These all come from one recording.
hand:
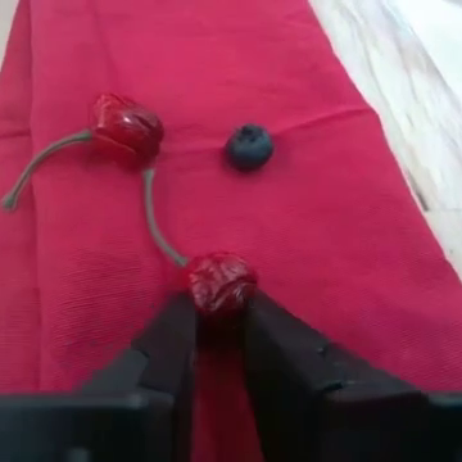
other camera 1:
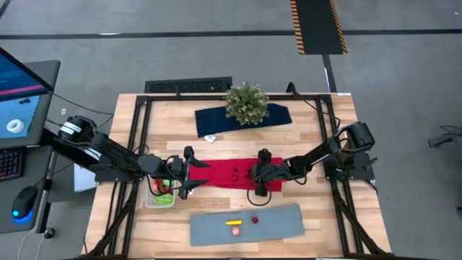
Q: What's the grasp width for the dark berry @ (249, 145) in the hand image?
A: roughly 1.5 centimeters
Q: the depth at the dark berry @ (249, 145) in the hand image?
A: It's roughly 13.1 centimeters from the lens.
